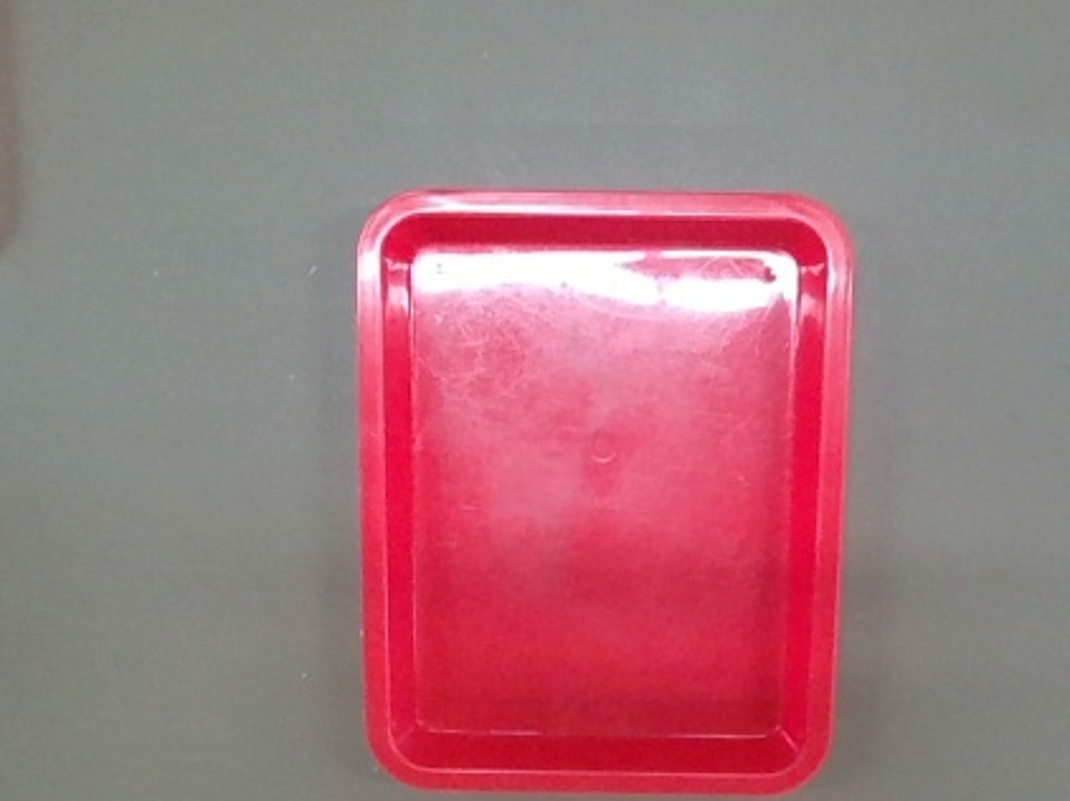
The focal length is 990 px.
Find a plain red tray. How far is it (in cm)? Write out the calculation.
Location: (607, 371)
Edges: (604, 193), (604, 789)
Apparent size = 789 - 193 = 596 px
Real size ~ 32.9 cm
Depth = focal length * real size / apparent size = 990 * 32.9 / 596 = 54.6 cm
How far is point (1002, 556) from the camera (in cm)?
56.9
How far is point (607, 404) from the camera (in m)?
0.558
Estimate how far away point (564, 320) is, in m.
0.552
